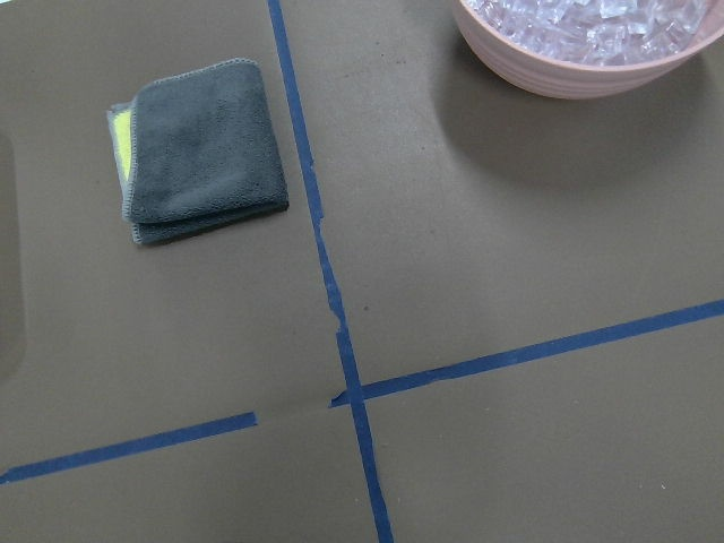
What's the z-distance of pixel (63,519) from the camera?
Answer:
Approx. 14.3 inches
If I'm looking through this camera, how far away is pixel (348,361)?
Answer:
Approx. 14.6 inches
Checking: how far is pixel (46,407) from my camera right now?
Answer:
Approx. 15.0 inches
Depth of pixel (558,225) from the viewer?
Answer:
Approx. 14.9 inches
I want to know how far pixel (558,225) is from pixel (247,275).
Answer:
Approx. 9.1 inches
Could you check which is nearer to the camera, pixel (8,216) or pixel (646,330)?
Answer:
Pixel (646,330)
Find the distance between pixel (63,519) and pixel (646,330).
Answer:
Approx. 16.7 inches
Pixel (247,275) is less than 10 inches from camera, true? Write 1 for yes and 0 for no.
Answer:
0
